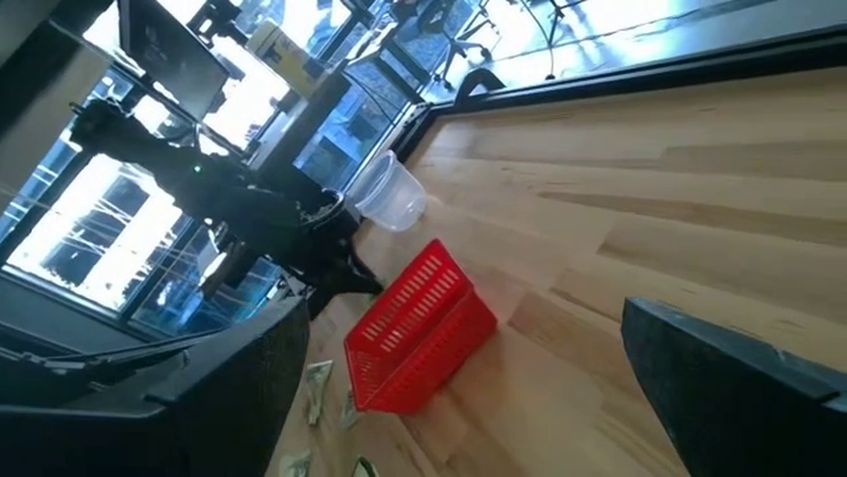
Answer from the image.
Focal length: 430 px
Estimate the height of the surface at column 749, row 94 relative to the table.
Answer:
0.0 cm.
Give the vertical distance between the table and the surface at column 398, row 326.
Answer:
2.3 cm.
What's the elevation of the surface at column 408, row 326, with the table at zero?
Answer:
1.6 cm.
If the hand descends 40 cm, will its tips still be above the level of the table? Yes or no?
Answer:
No.
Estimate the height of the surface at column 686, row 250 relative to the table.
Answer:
0.0 cm.
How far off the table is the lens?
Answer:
27.5 cm.
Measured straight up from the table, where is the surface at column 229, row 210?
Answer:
22.1 cm.
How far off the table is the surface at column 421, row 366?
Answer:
4.2 cm.
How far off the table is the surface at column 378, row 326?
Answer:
3.9 cm.
